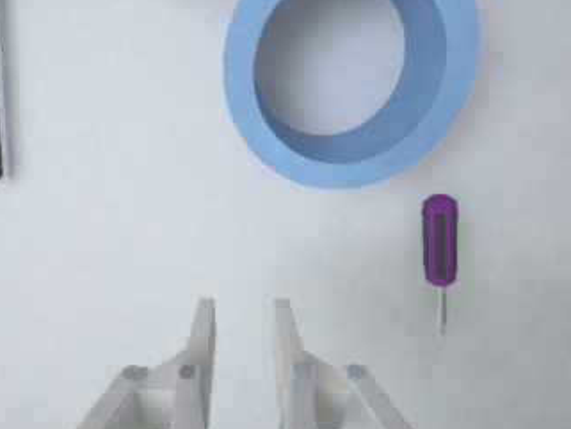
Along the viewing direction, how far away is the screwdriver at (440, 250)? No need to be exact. 9 in from the camera.
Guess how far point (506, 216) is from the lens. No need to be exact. It's roughly 10 in from the lens.
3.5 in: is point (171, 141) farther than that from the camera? Yep
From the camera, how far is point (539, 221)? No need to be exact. Close to 10 in.
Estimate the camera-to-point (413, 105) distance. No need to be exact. I'd say 7 in.
